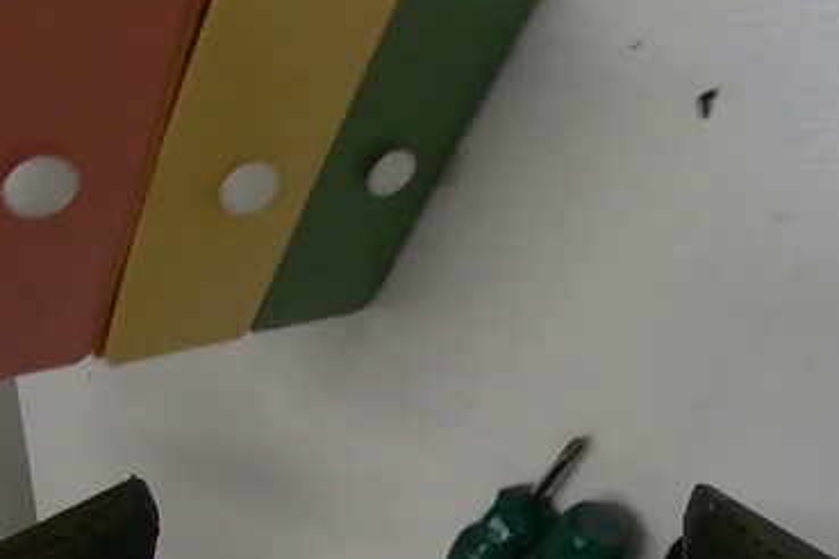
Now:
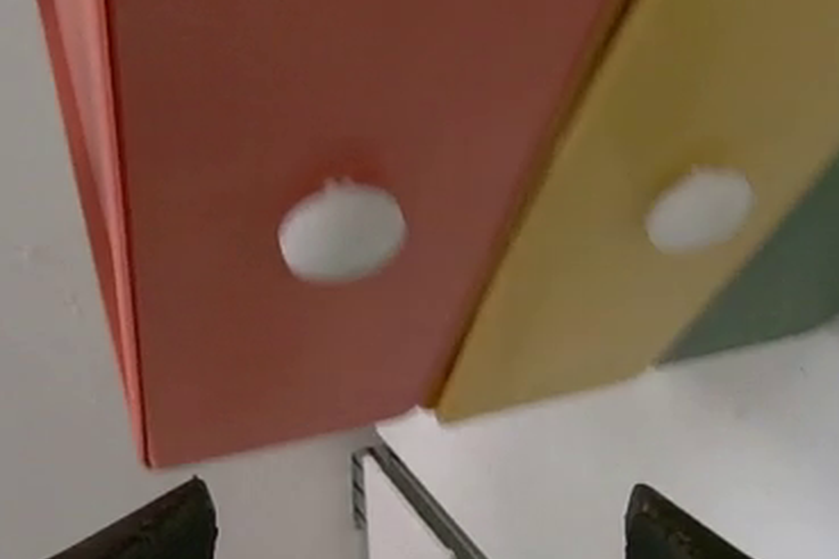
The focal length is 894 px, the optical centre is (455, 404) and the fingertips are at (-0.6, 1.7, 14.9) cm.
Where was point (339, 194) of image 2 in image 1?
[42, 159]
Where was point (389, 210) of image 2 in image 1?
[70, 171]
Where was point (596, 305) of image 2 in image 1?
[206, 261]
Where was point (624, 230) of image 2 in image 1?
[207, 200]
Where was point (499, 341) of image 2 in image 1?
[146, 288]
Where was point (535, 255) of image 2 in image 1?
[165, 218]
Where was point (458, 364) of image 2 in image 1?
[121, 307]
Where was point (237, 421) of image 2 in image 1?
out of view
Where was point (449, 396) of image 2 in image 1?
[116, 336]
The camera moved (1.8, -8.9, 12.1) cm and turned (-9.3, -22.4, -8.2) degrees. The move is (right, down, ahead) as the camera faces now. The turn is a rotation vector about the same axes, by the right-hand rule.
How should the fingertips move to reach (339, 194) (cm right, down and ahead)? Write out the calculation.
Match in image 1: (42, 159)
Lens distortion: small
Corrected for the turn = (42, 159) rotated by (9.3, 22.4, 8.2) degrees = (452, -8)
Parallax in y = -8 - 194 = -202 px
Pixels from centre = -8 - 404 = -412 px
Depth = (focal length * move down - pixels from centre * move ahead) / parallax = (894 * (-8.9) - (-412) * 12.1) / (-202) = (-7956.6 - (-4985.2)) / (-202) = -2971.4 / (-202) = 14.7 cm
Right of the camera = (x - centre x) * depth / focal length = (339 - 455) * 14.7 / 894 = -1.9 cm
Down from the camera = (y - centre y) * depth / focal length = (194 - 404) * 14.7 / 894 = -3.5 cm
From the fingertips = (right, down, depth) - fingertips = (-1.9, -3.5, 14.7) - (-0.6, 1.7, 14.9) = (-1.3, -5.2, -0.2) cm
Is that point where the fingertips would close? no
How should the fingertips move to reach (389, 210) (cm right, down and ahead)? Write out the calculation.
Match in image 1: (70, 171)
Lens distortion: small
Corrected for the turn = (70, 171) rotated by (9.3, 22.4, 8.2) degrees = (476, 4)
Parallax in y = 4 - 210 = -206 px
Pixels from centre = 4 - 404 = -400 px
Depth = (focal length * move down - pixels from centre * move ahead) / parallax = (894 * (-8.9) - (-400) * 12.1) / (-206) = (-7956.6 - (-4840)) / (-206) = -3116.6 / (-206) = 15.1 cm
Right of the camera = (x - centre x) * depth / focal length = (389 - 455) * 15.1 / 894 = -1.1 cm
Down from the camera = (y - centre y) * depth / focal length = (210 - 404) * 15.1 / 894 = -3.3 cm
From the fingertips = (right, down, depth) - fingertips = (-1.1, -3.3, 15.1) - (-0.6, 1.7, 14.9) = (-0.5, -5.0, 0.2) cm
Is that point where the fingertips would close? no
